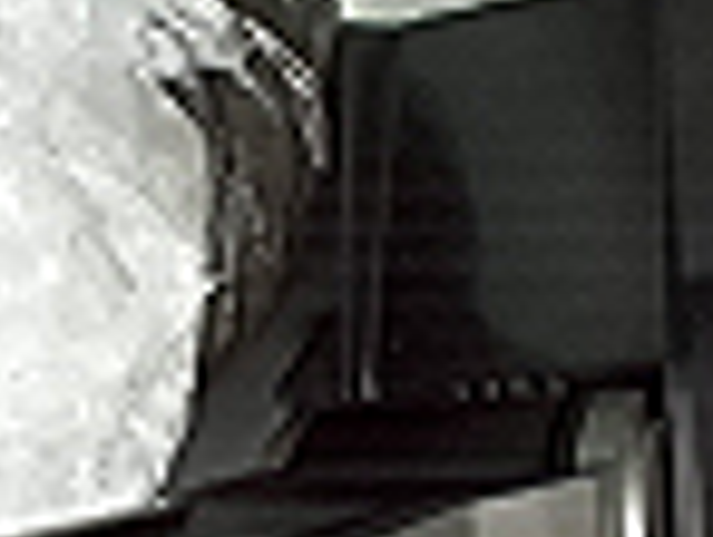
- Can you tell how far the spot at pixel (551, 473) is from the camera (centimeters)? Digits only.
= 32.8
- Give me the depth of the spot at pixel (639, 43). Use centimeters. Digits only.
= 42.1
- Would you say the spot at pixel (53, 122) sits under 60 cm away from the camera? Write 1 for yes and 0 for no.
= 1
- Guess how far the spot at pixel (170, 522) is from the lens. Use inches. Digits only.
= 10.2
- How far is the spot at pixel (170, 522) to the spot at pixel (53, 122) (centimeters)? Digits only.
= 12.4
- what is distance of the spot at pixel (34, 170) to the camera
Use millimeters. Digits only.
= 285
